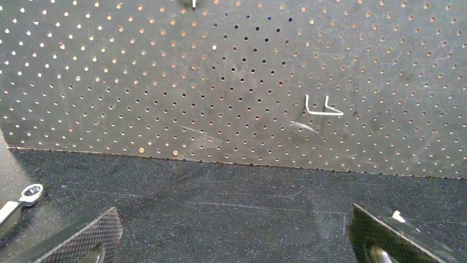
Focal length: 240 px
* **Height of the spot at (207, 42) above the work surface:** 7 in.
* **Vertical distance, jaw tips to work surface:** 6 in.
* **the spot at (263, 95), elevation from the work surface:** 4 in.
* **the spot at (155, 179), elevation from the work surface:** 0 in.
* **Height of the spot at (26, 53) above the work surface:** 6 in.
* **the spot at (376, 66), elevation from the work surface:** 6 in.
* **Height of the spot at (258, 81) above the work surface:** 5 in.
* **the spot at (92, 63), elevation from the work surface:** 5 in.
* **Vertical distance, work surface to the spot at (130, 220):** 0 in.
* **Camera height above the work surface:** 9 in.
